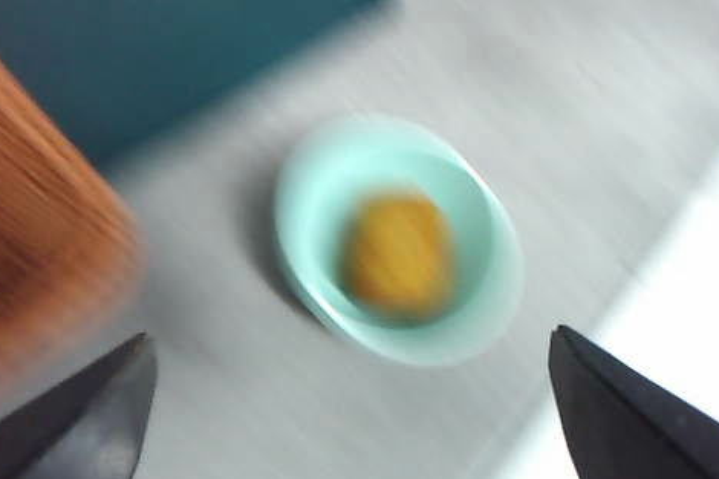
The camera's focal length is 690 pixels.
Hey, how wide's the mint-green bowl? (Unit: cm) About 15.8cm
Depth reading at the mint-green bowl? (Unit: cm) About 40.5cm
